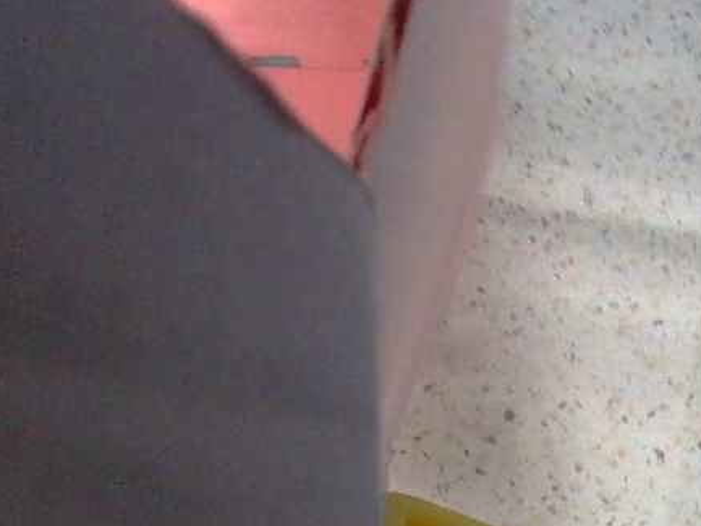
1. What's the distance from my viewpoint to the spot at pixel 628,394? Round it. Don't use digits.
eight inches
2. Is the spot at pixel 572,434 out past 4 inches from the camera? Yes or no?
yes
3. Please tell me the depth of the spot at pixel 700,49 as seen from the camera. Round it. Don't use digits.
nine inches
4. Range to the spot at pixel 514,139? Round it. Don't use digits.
nine inches
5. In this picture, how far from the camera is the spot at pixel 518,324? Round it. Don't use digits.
nine inches
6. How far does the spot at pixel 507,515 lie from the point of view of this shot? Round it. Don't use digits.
eight inches
